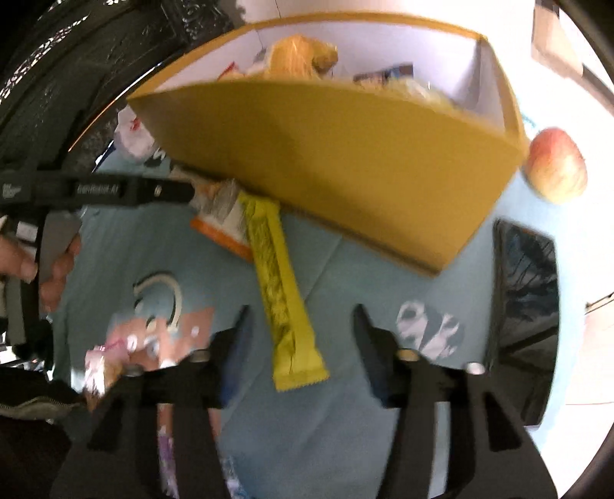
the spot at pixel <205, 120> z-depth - 0.13 m.
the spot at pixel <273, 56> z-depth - 0.14 m.
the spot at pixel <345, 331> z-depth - 0.15 m.
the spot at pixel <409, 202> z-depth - 0.10 m.
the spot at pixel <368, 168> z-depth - 0.10 m.
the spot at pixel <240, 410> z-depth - 0.14 m.
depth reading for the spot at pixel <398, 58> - 0.19 m.
